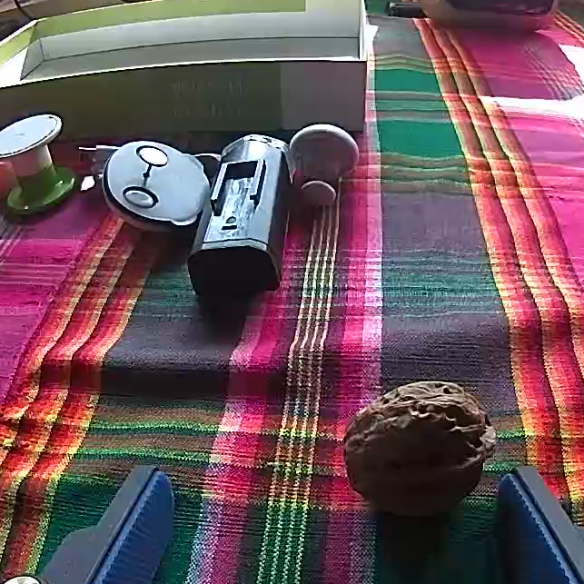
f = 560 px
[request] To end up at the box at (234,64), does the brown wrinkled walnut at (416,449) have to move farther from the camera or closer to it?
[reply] Farther.
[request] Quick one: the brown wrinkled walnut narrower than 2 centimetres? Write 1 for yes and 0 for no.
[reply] 0
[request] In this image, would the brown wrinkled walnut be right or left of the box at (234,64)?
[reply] Right.
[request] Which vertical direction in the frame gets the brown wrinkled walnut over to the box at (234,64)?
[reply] Up.
